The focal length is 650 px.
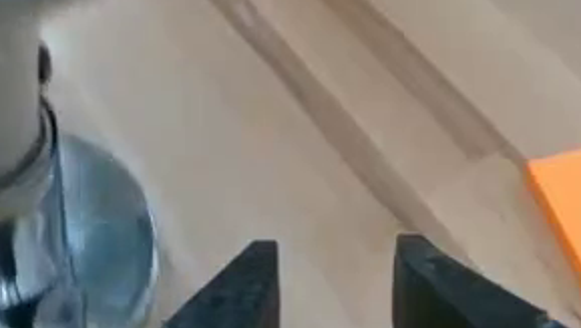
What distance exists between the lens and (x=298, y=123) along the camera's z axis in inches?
10.10

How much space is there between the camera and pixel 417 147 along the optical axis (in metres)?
0.249

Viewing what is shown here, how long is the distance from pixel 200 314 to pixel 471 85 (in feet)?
0.695

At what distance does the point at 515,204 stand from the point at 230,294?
0.580 ft

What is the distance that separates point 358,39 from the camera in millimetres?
280

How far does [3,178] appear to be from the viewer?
14.8cm

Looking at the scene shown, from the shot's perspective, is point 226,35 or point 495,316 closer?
point 495,316

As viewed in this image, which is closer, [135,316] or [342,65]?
[135,316]

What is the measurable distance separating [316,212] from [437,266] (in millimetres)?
143

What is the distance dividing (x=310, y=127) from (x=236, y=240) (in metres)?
0.055

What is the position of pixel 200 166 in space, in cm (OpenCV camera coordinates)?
(-3.4, 0.1, 24.7)

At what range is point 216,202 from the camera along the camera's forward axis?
0.780 ft

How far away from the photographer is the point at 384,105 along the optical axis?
26.1 centimetres

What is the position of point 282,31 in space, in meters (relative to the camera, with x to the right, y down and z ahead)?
(-0.004, -0.057, 0.284)

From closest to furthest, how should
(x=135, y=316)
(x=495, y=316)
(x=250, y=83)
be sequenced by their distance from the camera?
1. (x=495, y=316)
2. (x=135, y=316)
3. (x=250, y=83)

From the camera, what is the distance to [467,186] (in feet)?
0.788

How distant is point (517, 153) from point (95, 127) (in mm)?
163

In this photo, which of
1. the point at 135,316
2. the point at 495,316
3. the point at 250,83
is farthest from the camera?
the point at 250,83

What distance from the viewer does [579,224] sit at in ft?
0.741

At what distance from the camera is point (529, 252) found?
22.5cm

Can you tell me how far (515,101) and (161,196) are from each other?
0.468ft

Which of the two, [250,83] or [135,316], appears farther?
[250,83]

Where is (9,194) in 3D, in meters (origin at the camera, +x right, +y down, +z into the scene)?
(-0.067, 0.007, 0.154)
